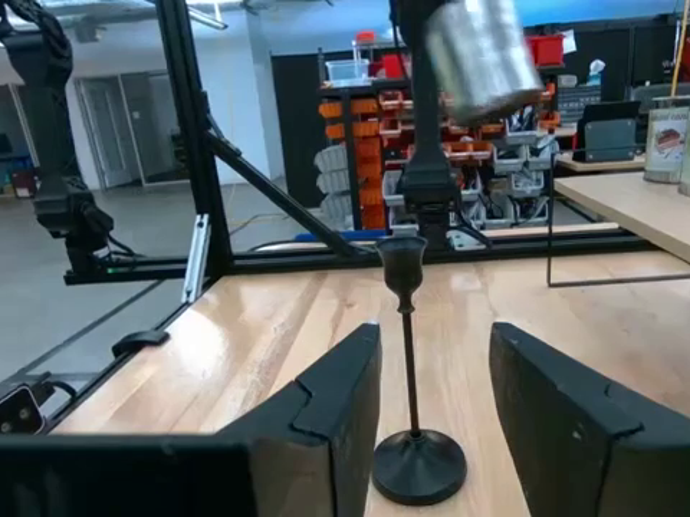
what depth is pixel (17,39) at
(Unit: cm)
Depth: 67 centimetres.

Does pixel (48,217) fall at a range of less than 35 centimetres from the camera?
No.

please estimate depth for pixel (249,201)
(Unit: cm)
481 centimetres.

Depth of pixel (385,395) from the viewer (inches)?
It's 17 inches away.

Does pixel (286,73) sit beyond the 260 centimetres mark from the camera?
Yes.

